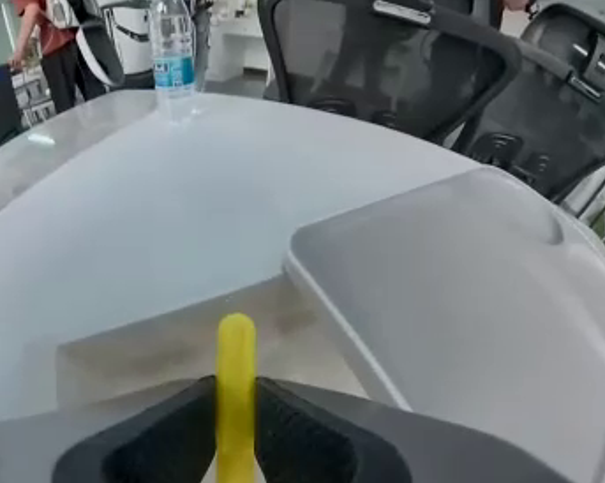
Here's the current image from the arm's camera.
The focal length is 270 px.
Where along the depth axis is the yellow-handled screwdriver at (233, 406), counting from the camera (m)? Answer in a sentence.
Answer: From where the picture was taken, the yellow-handled screwdriver at (233, 406) is about 0.099 m away.
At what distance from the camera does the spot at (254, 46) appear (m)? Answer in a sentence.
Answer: Measured from the camera, the spot at (254, 46) is 2.989 m away.
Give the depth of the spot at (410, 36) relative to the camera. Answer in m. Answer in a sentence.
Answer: As far as I can tell, the spot at (410, 36) is 0.432 m from the camera.
